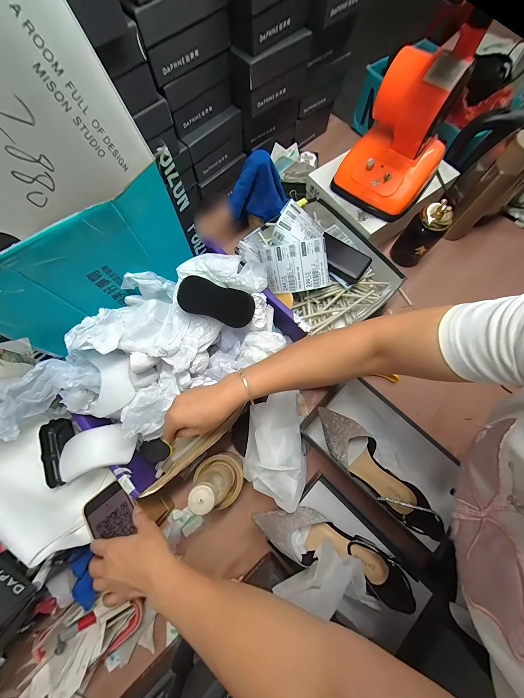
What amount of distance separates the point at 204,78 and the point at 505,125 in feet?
2.15

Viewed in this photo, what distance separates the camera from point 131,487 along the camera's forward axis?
0.40 meters

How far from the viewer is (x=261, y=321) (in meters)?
0.46

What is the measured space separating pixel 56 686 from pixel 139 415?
401 millimetres

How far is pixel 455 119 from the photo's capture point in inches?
26.17

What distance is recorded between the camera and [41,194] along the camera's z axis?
0.914 feet

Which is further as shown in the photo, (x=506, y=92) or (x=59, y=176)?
(x=506, y=92)

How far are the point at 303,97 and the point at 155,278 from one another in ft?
2.10

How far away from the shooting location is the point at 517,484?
217 millimetres

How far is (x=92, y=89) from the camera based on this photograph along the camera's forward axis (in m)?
0.24

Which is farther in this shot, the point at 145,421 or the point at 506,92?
the point at 506,92

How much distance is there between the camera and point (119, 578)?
33.8cm

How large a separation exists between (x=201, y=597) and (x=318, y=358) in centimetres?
29.9

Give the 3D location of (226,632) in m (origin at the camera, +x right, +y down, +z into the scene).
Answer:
(-0.035, 0.279, 0.256)

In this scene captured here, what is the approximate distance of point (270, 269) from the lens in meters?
0.56

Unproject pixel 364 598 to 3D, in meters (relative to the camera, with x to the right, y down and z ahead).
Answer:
(0.163, 0.398, 0.413)

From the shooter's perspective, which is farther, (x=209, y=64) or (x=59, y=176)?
(x=209, y=64)

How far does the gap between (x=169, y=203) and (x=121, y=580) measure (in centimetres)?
52.8

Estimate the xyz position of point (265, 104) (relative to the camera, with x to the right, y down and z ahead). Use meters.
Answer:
(0.008, -0.545, 0.563)

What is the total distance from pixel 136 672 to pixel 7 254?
0.70 metres

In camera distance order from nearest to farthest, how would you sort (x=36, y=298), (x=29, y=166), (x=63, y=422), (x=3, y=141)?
(x=3, y=141) < (x=29, y=166) < (x=36, y=298) < (x=63, y=422)

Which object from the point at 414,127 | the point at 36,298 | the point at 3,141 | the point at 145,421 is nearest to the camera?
the point at 3,141

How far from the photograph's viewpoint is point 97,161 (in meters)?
0.28
